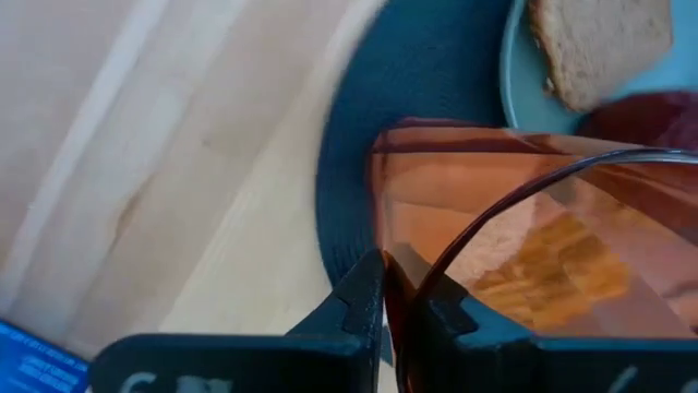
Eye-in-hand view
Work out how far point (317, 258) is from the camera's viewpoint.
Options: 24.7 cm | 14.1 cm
24.7 cm
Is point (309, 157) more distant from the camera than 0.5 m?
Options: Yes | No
No
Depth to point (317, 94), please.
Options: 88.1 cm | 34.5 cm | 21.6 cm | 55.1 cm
21.6 cm
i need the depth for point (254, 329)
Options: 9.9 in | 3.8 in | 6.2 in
9.9 in
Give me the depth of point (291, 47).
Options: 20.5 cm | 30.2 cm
20.5 cm
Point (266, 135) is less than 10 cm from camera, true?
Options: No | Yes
No
